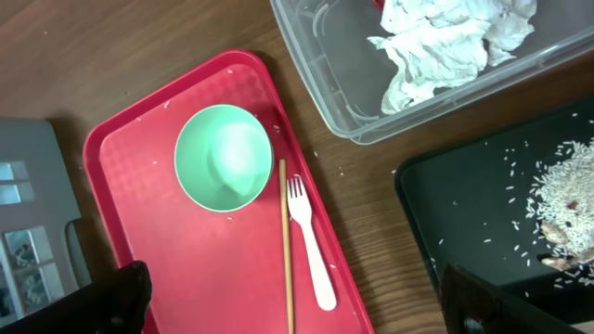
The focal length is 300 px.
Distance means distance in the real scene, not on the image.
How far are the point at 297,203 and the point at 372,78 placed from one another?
0.17 meters

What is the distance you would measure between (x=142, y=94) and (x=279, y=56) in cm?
20.5

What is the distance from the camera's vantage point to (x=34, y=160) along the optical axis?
16.49 inches

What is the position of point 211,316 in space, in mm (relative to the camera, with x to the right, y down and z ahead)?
(-109, 198, 394)

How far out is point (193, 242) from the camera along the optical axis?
1.307 feet

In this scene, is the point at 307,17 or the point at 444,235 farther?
the point at 307,17

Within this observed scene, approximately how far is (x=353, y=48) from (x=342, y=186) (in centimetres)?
15.9

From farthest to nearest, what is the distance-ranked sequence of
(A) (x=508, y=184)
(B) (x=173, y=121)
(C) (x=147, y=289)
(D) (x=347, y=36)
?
1. (B) (x=173, y=121)
2. (D) (x=347, y=36)
3. (A) (x=508, y=184)
4. (C) (x=147, y=289)

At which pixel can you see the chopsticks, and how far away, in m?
(285,250), 0.361 m

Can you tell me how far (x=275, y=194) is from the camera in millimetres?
369

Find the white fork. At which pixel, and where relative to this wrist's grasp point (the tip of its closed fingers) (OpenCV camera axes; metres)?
[312,250], offset (0.021, 0.064, 0.258)

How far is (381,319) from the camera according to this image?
1.121 ft

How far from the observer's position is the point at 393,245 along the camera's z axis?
337mm

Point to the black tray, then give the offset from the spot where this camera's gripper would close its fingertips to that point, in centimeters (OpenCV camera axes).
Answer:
[463,213], offset (18.0, 1.6, 22.3)

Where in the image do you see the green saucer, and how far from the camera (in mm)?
(222, 159), 369 mm

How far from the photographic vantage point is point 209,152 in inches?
14.45

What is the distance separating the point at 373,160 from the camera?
1.122 ft

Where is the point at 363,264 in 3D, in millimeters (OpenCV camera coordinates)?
(80, 114, 346)

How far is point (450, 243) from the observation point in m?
0.32

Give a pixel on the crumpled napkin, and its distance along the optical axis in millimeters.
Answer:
[445,42], 297 millimeters

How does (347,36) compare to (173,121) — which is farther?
(173,121)

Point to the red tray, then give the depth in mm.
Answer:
(175, 269), 406 mm

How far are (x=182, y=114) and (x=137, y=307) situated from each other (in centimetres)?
34.7
